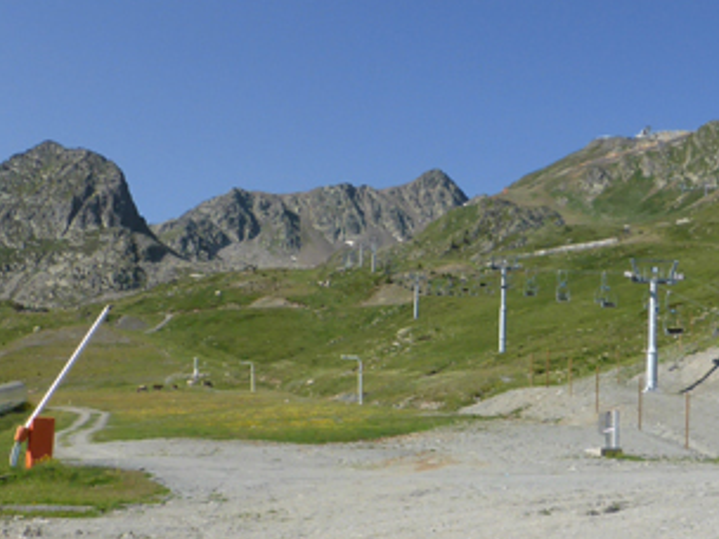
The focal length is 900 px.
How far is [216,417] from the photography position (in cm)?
7874

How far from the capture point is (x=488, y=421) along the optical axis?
5764 centimetres

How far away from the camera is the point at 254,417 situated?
245 feet

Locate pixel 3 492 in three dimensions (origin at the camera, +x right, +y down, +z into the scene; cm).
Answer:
(-956, 611, 2478)

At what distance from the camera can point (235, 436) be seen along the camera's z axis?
5726 centimetres

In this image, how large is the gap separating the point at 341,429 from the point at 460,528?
4044 cm

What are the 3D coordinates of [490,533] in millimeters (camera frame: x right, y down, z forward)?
(2492, 5007, 16470)

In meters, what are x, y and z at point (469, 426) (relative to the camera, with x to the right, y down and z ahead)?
(6.84, 9.77, 54.32)

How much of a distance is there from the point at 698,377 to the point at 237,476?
144 ft

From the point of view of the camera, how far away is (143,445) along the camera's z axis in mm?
52802

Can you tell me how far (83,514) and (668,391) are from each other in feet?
170

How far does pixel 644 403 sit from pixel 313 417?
26063 millimetres

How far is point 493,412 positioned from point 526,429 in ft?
54.5

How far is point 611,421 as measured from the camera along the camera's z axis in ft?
137

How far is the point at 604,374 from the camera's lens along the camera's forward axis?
244ft

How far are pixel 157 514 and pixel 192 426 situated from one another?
4587 cm

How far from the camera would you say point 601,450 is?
1618 inches

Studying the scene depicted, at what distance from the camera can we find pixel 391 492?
25190 millimetres
